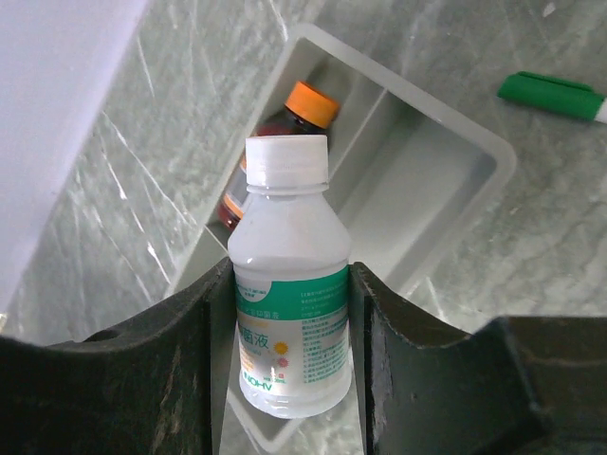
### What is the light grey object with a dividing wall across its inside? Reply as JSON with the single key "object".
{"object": "tray"}

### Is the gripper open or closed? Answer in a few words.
closed on a white bottle

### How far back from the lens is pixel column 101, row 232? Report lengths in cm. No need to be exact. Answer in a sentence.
It's about 42 centimetres away.

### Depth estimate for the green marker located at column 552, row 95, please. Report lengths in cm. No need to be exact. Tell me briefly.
17 centimetres from the camera.

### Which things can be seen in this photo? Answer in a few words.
bottles, divided tray, green marker, black gripper fingers

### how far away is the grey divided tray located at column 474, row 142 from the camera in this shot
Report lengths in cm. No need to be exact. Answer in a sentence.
The grey divided tray located at column 474, row 142 sits about 16 centimetres away.

